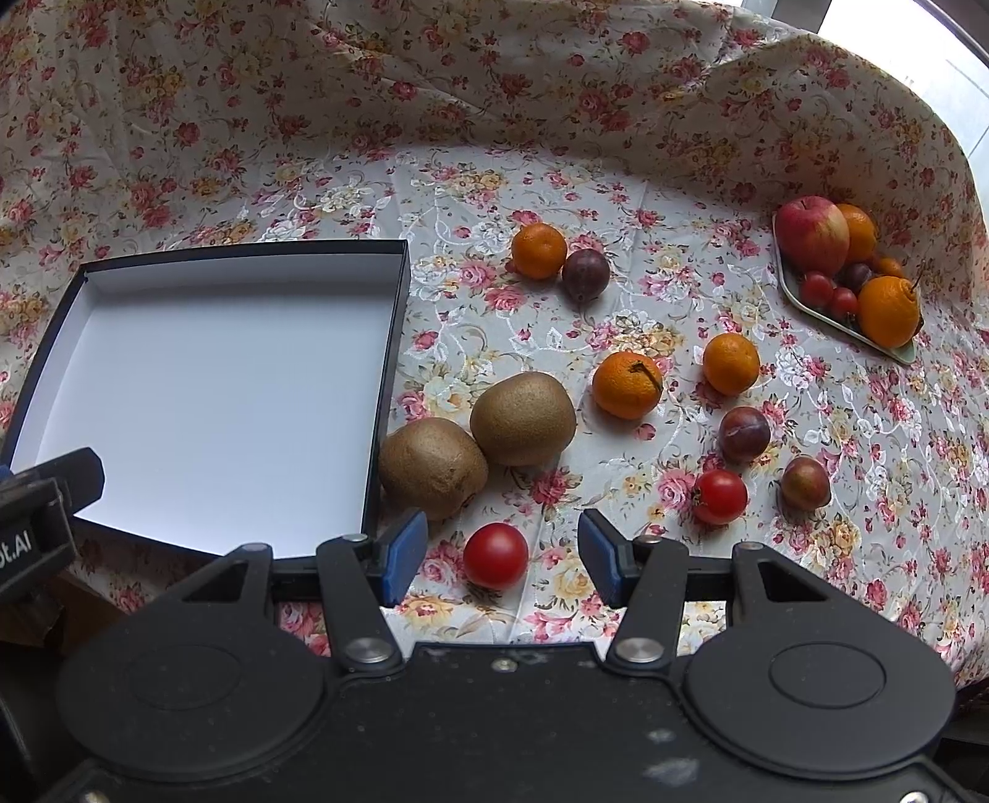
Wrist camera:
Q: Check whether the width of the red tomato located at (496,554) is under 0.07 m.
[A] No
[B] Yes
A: [B]
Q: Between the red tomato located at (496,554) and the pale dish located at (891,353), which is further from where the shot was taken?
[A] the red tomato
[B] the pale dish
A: [B]
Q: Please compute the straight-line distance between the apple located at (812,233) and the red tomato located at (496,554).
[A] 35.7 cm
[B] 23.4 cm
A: [A]
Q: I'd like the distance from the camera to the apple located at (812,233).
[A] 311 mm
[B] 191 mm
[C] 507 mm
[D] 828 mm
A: [A]
